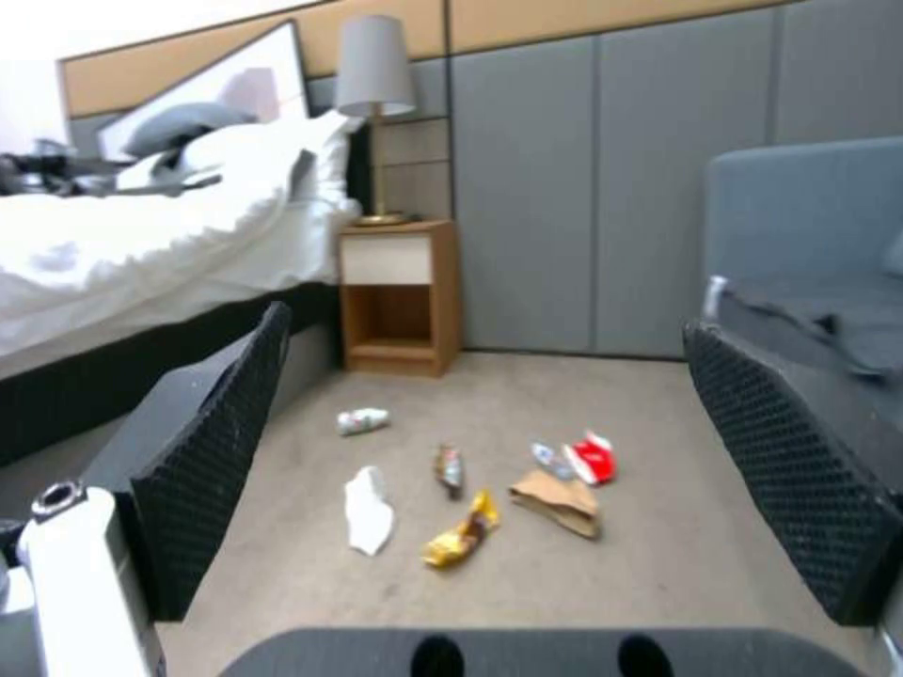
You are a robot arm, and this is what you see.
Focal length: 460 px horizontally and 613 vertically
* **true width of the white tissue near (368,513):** 10 cm
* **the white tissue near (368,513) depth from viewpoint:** 96 cm
